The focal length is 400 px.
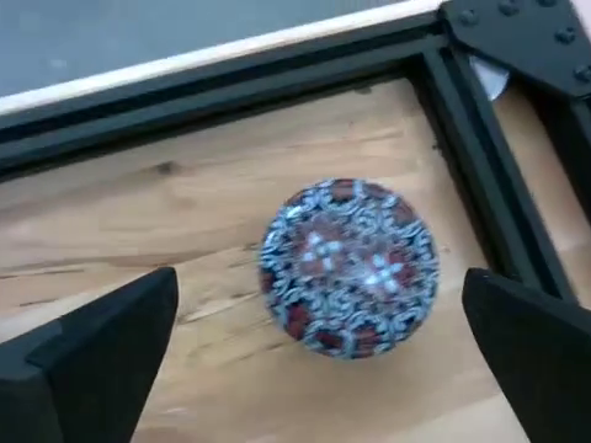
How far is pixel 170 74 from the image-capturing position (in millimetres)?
172

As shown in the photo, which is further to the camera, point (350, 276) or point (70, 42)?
point (70, 42)

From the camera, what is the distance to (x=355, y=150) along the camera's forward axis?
0.617 ft

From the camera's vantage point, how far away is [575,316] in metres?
0.076

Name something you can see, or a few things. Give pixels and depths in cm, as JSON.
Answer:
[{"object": "round patterned ball", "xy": [347, 267], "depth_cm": 13.5}]

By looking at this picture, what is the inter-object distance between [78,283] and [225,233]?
0.066 m

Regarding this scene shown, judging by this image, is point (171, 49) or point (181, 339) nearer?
point (181, 339)

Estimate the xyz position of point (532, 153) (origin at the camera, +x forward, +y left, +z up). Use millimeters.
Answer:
(189, -112, 32)

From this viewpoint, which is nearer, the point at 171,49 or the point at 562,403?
the point at 562,403

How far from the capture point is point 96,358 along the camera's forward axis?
0.227 feet

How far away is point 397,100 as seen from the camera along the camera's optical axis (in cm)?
19.5

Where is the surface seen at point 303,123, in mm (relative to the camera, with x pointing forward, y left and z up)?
(190, -4, 46)

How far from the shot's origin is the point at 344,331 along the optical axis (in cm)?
13.1

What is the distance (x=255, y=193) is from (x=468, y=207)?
0.318ft

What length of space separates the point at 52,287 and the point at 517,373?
172 millimetres

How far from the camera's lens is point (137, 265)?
0.172 meters

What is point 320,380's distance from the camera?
0.165 m

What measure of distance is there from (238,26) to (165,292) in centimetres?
15.1
